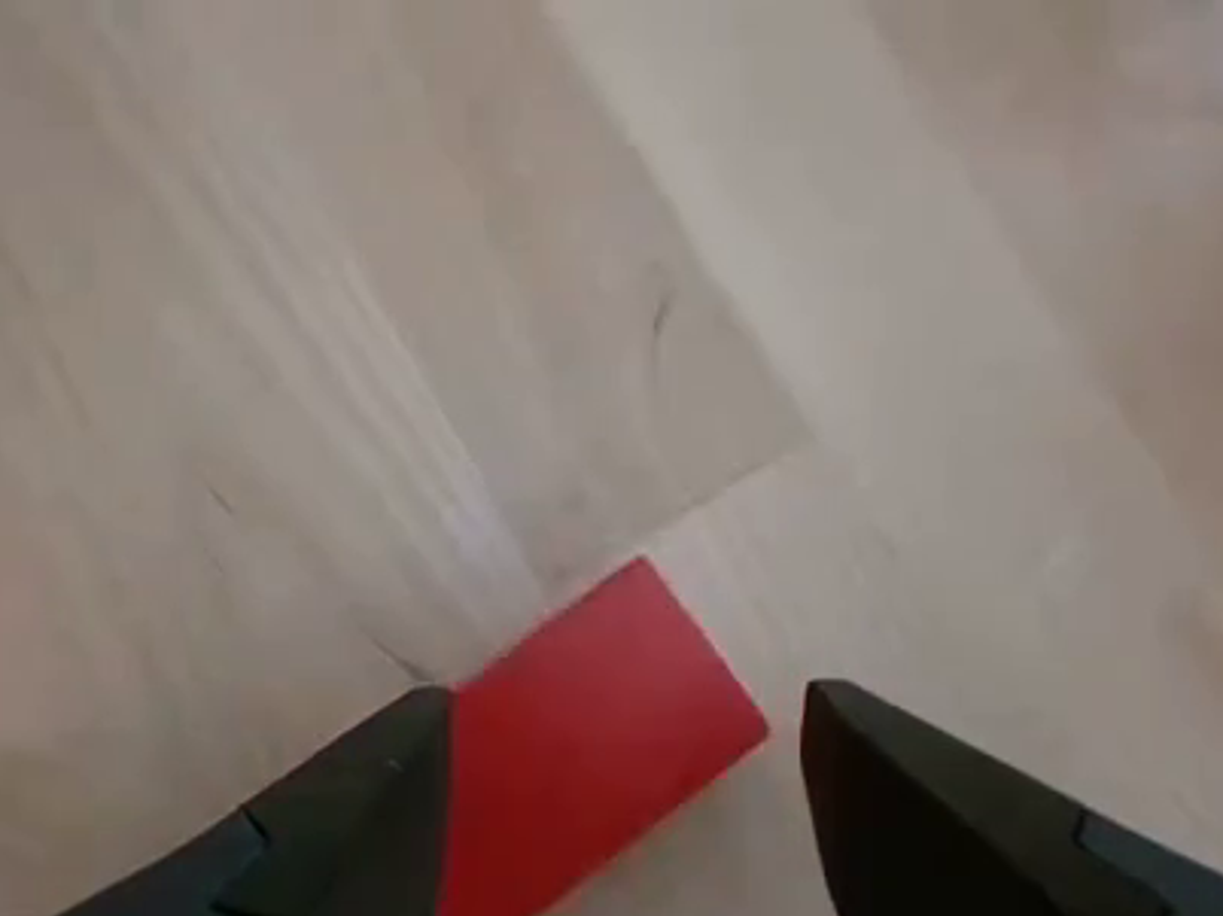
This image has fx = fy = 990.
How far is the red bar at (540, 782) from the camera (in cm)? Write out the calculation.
Real span ≈ 2.9 cm
Opposite edges: (465, 686), (603, 864)
Span in pixels = sqrt((603 - 465)^2 + (864 - 686)^2) = 225 px
Distance = focal length * real span / span in pixels = 990 * 2.9 / 225 = 12.8 cm
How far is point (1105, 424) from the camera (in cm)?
15.6
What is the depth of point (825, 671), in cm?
14.9
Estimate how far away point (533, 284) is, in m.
0.153
